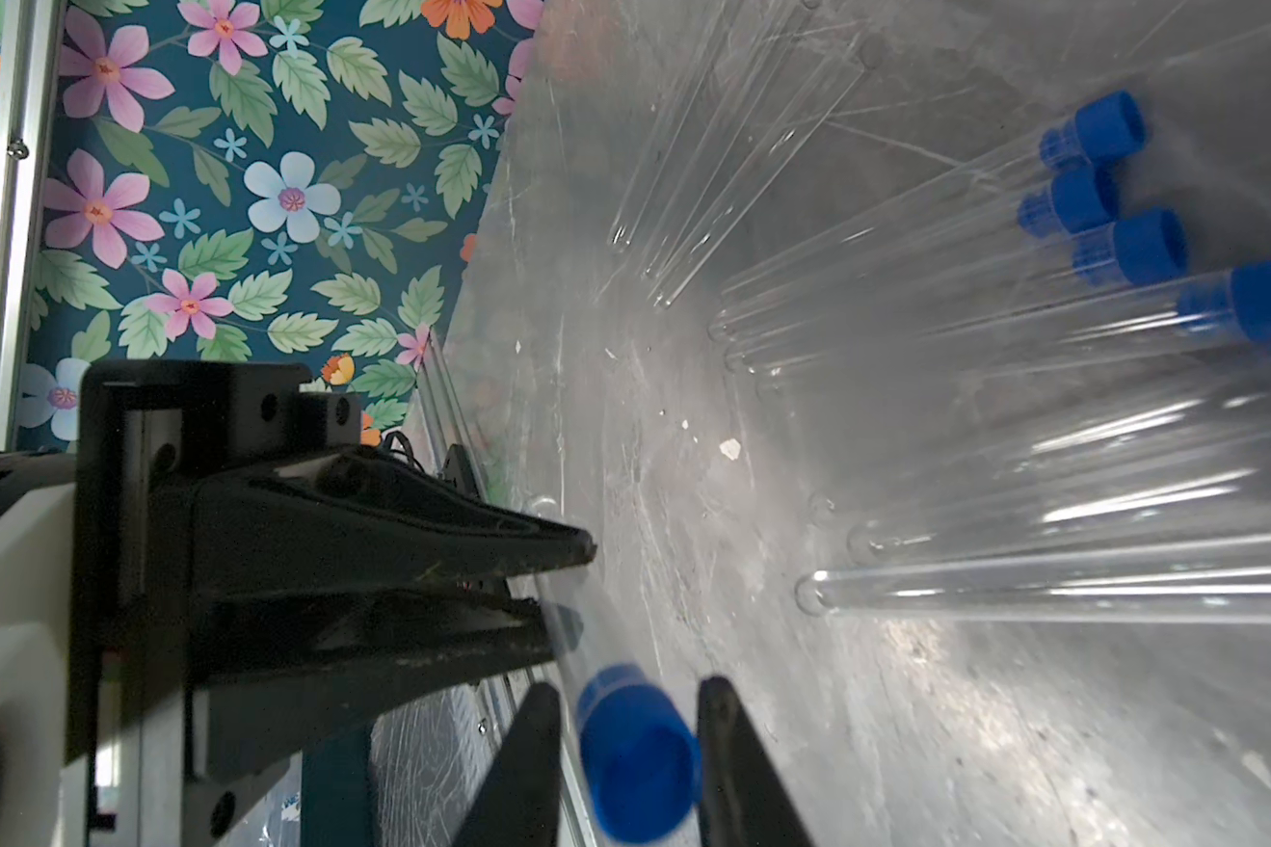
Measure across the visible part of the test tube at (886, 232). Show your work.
Real size: about 15.8 cm
Edges: (727, 306), (1141, 115)
Size in the image = sqrt((1141 - 727)^2 + (306 - 115)^2) = 456 px
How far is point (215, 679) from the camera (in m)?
0.13
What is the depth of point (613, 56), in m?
0.46
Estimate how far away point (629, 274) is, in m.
0.38
